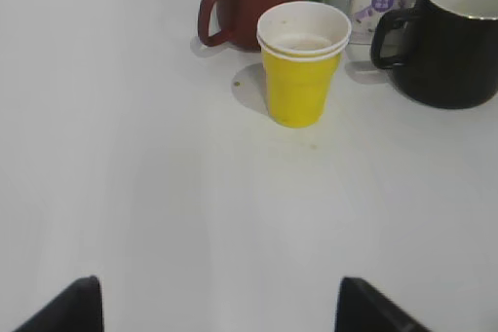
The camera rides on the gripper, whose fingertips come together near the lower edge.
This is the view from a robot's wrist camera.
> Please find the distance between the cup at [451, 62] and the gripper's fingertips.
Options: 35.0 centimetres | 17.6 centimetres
35.0 centimetres
